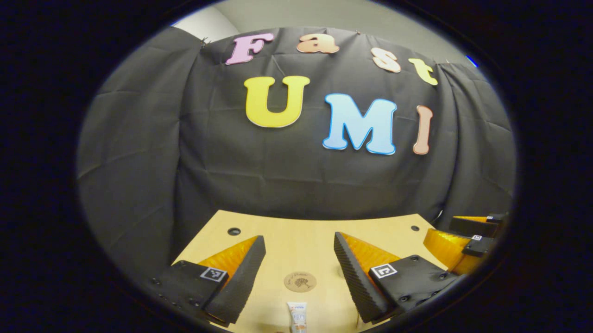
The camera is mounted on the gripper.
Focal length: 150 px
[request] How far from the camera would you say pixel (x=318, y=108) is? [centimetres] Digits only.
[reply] 66.6
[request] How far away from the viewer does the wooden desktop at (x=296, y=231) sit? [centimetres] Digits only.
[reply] 60.9
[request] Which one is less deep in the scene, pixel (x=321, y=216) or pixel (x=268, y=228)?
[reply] pixel (x=268, y=228)
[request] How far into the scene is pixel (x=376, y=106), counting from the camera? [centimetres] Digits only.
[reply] 64.6
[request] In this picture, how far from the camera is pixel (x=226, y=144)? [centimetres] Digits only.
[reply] 71.1
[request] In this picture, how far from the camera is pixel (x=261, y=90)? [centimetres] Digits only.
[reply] 64.5
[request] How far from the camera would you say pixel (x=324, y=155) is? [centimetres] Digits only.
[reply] 72.0
